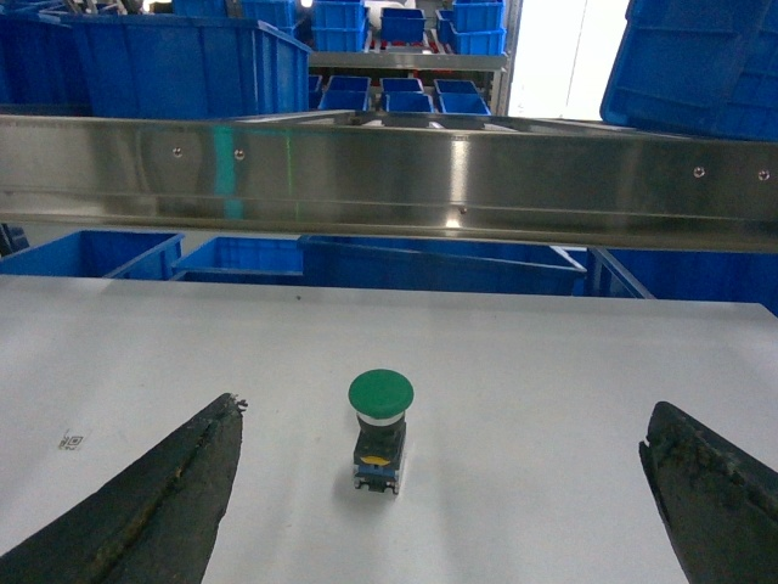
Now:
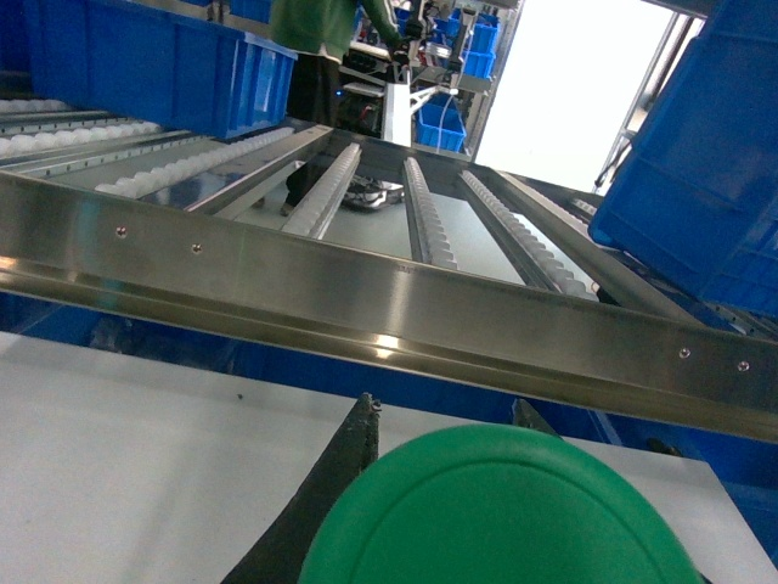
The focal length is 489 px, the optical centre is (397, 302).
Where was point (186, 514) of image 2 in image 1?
[265, 372]
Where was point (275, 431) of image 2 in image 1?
[332, 315]
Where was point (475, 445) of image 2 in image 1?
on the gripper
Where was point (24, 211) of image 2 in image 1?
[102, 149]
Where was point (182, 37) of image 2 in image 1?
[206, 36]
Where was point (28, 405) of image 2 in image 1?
[129, 318]
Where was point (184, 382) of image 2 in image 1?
[250, 292]
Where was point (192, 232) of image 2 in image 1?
[233, 139]
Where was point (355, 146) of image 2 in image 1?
[378, 121]
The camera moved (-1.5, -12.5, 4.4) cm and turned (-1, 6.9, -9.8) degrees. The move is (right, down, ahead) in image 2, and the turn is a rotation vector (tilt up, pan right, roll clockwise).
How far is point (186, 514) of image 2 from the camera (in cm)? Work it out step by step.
Match in image 1: (265, 372)
Lens distortion: small
Corrected for the turn = (265, 372) rotated by (1, -6.9, 9.8) degrees = (190, 337)
Disparity in y = 337 − 514 = -177 px
Pixels from centre = 337 − 302 = 35 px
Depth = (focal length × move down − pixels from centre × move ahead) / disparity = (489 × (-12.5) − 35 × 4.4) / (-177) = (-6112.5 − 154) / (-177) = -6266.5 / (-177) = 35.4 cm
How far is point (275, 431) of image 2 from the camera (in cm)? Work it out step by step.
Match in image 1: (332, 315)
Lens distortion: small
Corrected for the turn = (332, 315) rotated by (1, -6.9, 9.8) degrees = (271, 290)
Disparity in y = 290 − 431 = -141 px
Pixels from centre = 290 − 302 = -12 px
Depth = (focal length × move down − pixels from centre × move ahead) / disparity = (489 × (-12.5) − (-12) × 4.4) / (-141) = (-6112.5 − (-52.8)) / (-141) = -6059.7 / (-141) = 43.0 cm
